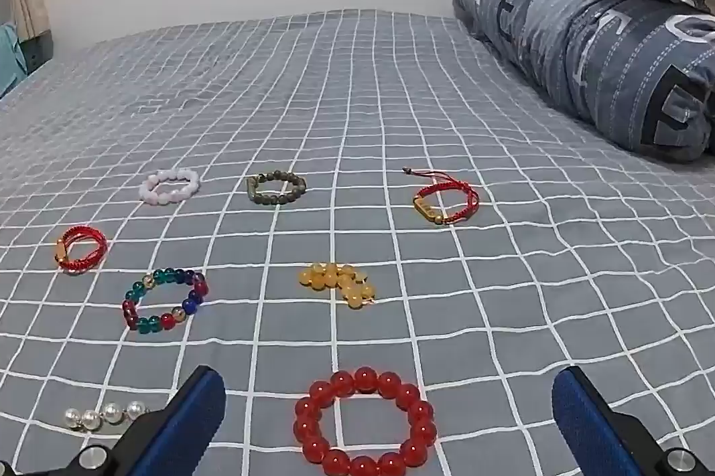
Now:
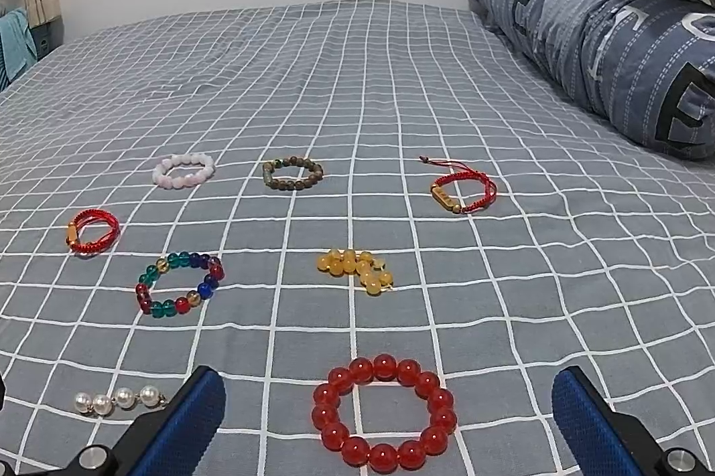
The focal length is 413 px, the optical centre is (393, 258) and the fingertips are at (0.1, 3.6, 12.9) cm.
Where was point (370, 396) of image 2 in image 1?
[351, 409]
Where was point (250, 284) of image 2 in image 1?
[233, 299]
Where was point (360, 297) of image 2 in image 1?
[341, 310]
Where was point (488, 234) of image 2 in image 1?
[470, 244]
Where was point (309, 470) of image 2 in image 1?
out of view
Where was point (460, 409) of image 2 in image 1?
[439, 421]
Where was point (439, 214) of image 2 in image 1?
[421, 226]
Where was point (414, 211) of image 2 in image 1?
[396, 223]
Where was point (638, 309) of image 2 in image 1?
[622, 316]
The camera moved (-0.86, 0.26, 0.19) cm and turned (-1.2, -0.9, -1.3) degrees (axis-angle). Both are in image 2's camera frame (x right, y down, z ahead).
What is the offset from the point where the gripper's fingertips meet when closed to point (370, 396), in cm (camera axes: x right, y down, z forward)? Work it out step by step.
Match in image 1: (351, 409)
Lens distortion: too large to triangulate
Depth ≈ 21.4 cm
Right of the camera ≈ -1.2 cm
Down from the camera ≈ 7.4 cm
From the fingertips = (right, down, depth) − fingertips = (-1.2, 7.4, 21.4) − (0.1, 3.6, 12.9) = (-1.3, 3.8, 8.5) cm
Between the fingers? no
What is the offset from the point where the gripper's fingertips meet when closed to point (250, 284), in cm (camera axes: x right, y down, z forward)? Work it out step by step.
Match in image 1: (233, 299)
Lens distortion: too large to triangulate
Depth ≈ 27.0 cm
Right of the camera ≈ -9.8 cm
Down from the camera ≈ 1.7 cm
From the fingertips = (right, down, depth) − fingertips = (-9.8, 1.7, 27.0) − (0.1, 3.6, 12.9) = (-9.9, -1.9, 14.1) cm
Between the fingers? no
